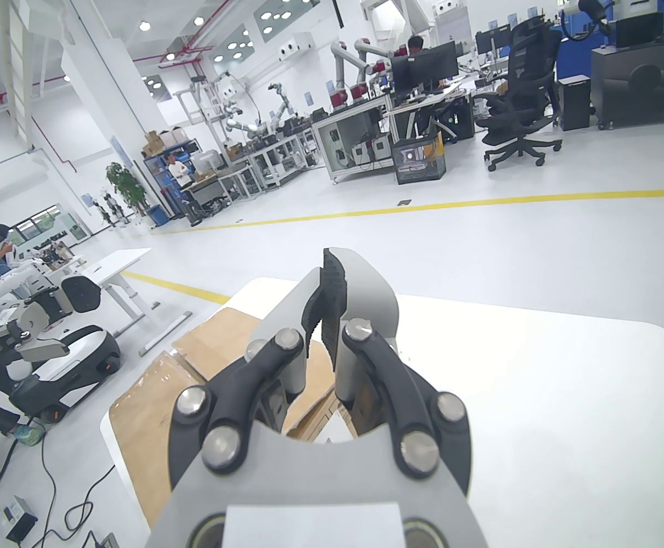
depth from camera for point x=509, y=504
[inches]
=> 7.6
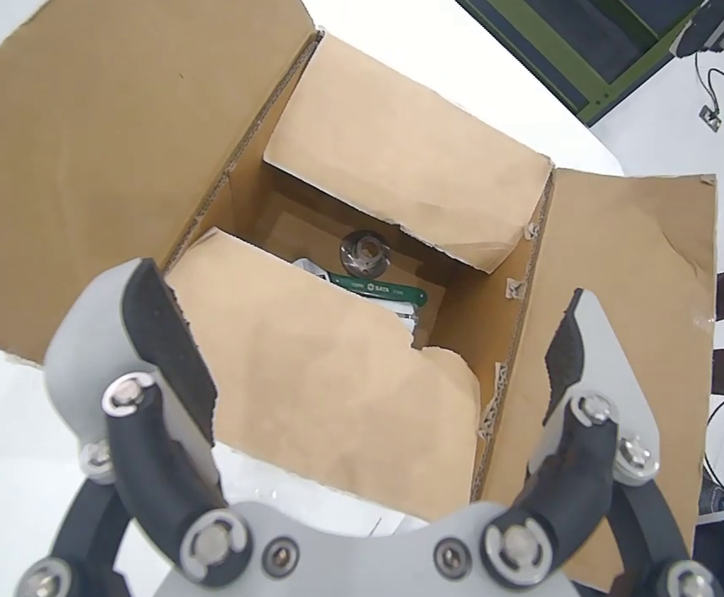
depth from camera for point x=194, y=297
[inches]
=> 10.3
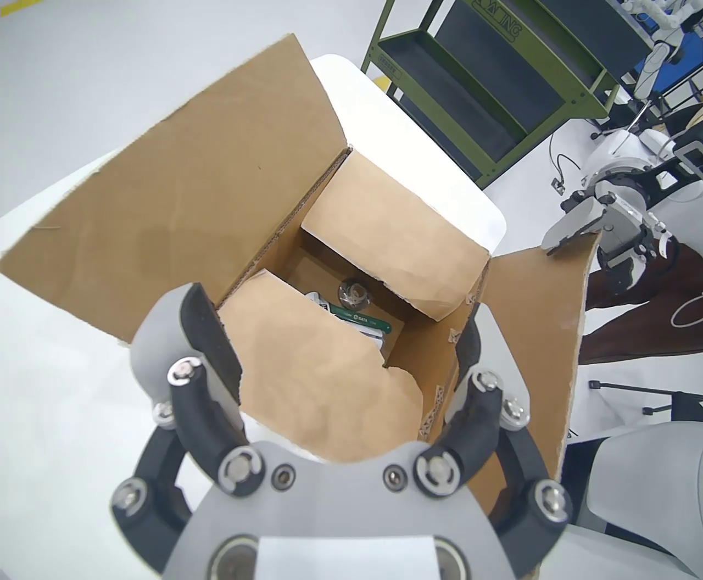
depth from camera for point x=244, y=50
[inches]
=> 56.5
